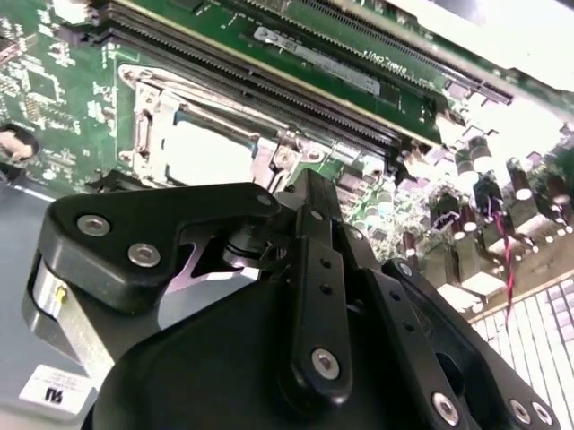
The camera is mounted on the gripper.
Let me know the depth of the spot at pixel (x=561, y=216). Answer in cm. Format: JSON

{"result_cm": 15.8}

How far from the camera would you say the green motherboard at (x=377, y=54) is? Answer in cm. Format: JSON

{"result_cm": 13.5}

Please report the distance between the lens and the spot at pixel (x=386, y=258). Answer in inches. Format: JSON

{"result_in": 8.9}

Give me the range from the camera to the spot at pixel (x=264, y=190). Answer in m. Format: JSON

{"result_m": 0.122}

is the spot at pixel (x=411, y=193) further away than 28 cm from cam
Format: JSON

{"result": false}

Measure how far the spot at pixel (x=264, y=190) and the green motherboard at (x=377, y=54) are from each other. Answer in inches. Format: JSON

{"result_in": 2.7}

